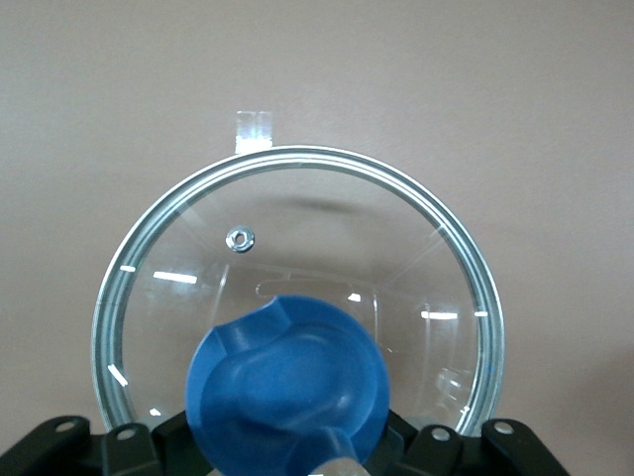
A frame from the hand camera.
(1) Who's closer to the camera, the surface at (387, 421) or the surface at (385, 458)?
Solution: The surface at (385, 458).
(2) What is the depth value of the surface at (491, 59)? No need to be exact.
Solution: About 10 inches.
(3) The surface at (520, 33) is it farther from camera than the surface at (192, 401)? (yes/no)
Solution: Yes.
